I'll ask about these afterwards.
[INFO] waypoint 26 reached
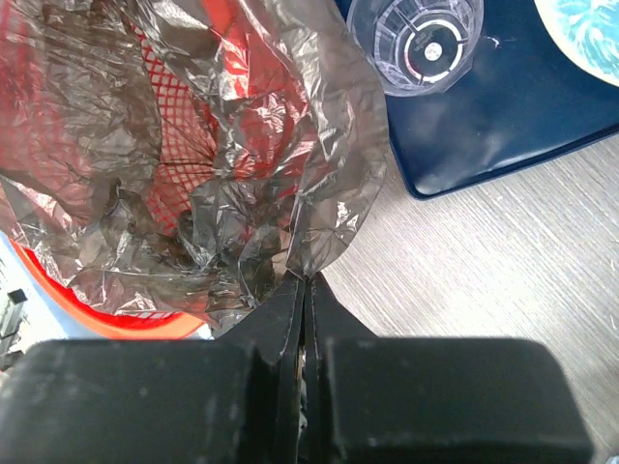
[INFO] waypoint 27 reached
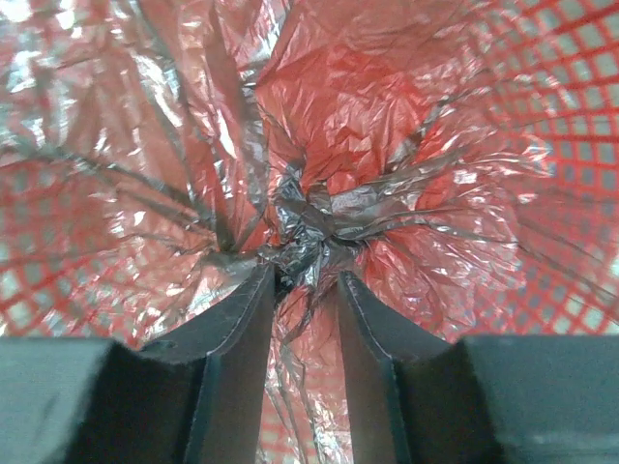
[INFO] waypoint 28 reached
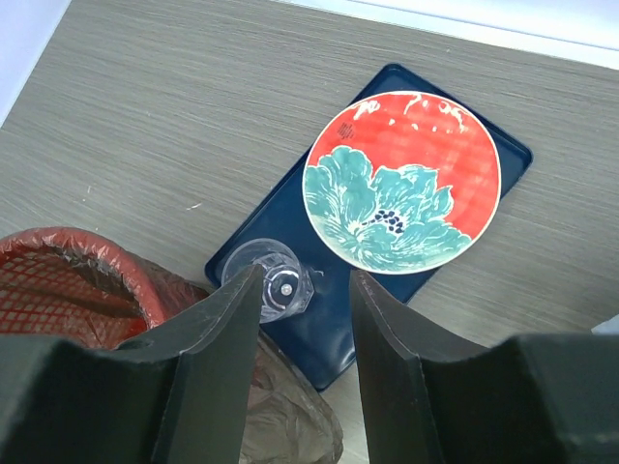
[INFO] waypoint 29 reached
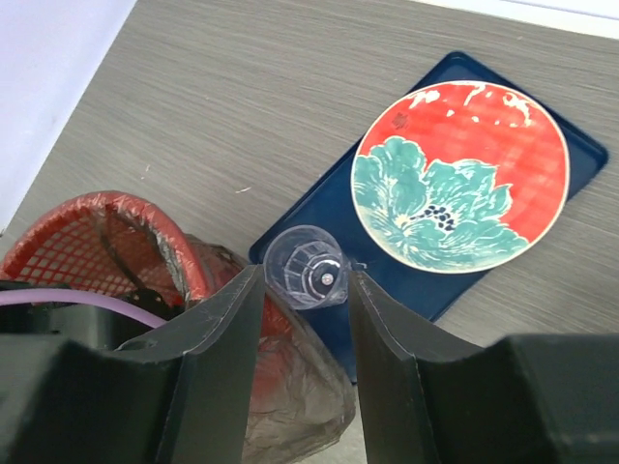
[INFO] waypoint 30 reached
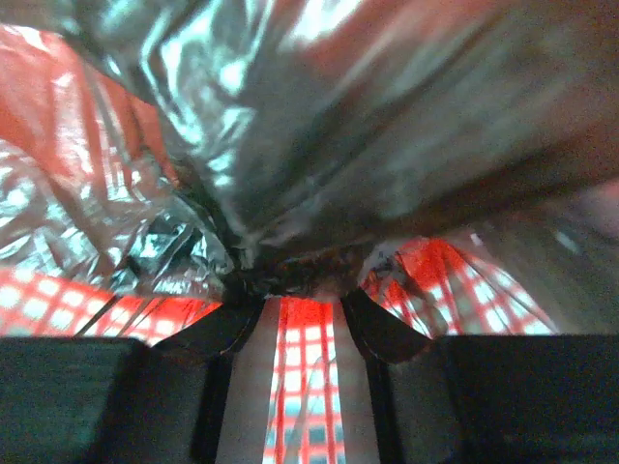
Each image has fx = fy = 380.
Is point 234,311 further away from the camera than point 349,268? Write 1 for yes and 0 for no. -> 0
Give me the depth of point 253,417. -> 8.6 cm
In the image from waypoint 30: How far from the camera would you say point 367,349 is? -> 7.0 cm
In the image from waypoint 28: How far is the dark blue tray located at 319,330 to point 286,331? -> 4.0 cm
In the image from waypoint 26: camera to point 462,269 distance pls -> 34.4 cm
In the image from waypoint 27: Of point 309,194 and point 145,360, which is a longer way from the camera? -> point 309,194
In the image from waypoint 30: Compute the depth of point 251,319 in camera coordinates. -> 9.2 cm
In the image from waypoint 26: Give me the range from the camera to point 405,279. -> 37.3 cm
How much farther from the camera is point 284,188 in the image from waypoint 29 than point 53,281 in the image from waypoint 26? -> 23.9 cm
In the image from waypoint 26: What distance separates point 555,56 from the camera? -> 27.2 cm
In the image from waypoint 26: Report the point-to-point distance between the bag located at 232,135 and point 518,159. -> 23.4 cm
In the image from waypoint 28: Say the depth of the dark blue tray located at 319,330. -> 43.6 cm
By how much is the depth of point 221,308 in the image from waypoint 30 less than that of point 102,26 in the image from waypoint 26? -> 11.3 cm
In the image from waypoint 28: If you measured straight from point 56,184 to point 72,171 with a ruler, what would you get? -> 3.2 cm
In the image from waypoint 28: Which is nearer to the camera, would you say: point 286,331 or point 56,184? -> point 286,331
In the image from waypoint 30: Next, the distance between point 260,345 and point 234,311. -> 1.1 cm
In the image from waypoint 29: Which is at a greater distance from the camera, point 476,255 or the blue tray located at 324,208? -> the blue tray located at 324,208
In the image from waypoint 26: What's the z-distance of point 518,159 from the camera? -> 29.9 cm
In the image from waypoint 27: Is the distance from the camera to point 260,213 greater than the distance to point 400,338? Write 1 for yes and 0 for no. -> 1
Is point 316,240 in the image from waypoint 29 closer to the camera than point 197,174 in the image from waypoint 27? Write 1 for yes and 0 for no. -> 0
